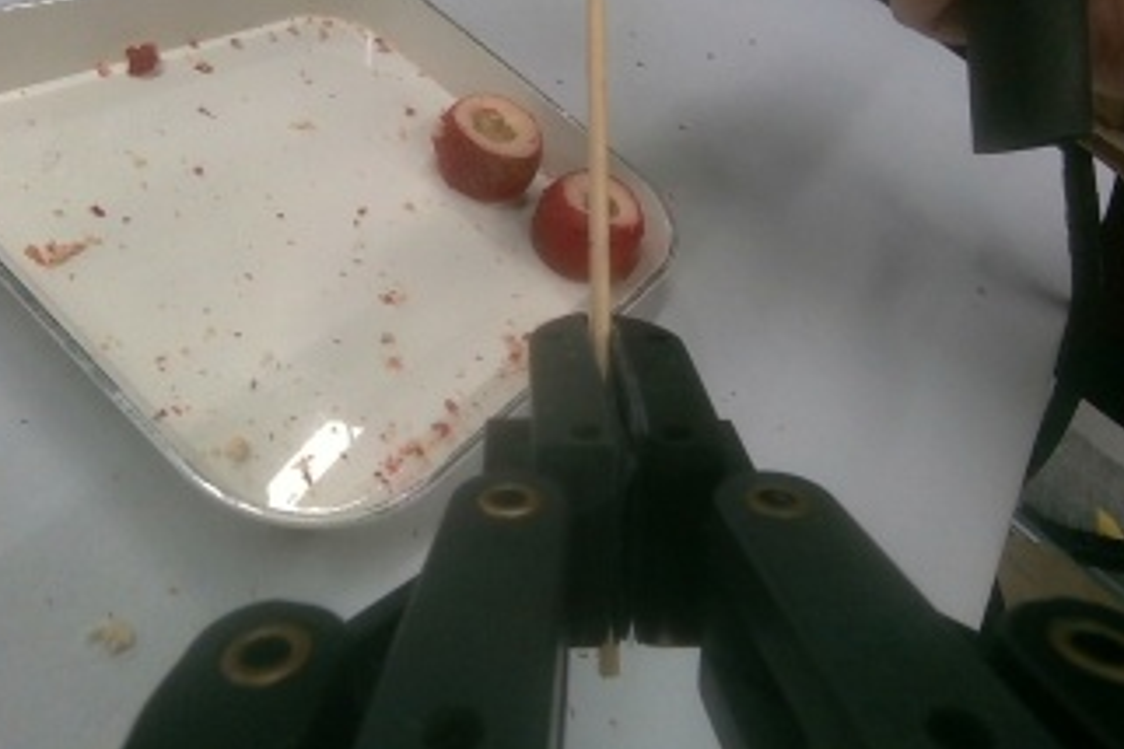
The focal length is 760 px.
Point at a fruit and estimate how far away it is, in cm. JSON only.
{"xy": [484, 138], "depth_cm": 20.7}
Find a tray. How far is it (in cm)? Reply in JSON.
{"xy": [292, 299], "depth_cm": 17.3}
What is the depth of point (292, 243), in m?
0.18
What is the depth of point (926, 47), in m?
0.43
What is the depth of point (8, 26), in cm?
17.5
